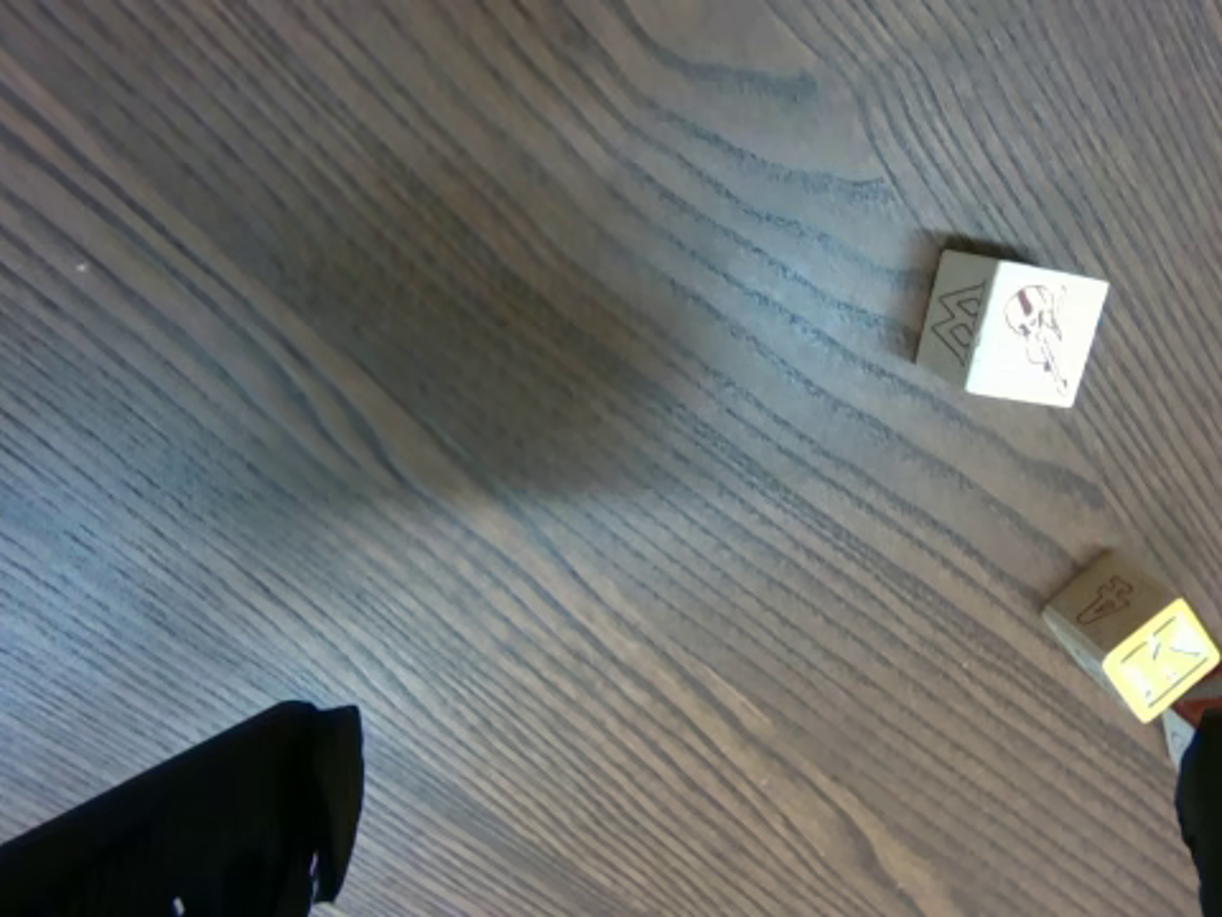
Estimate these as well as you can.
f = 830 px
Centring the yellow-faced cube at pixel (1123, 622) horizontally in the photo means moving it to the left.
The displacement taking the yellow-faced cube at pixel (1123, 622) to the white cube at pixel (1009, 329), expressed in the camera's left/right, up/down and forward/back, is 4.6 cm left, 7.5 cm up and 4.1 cm back.
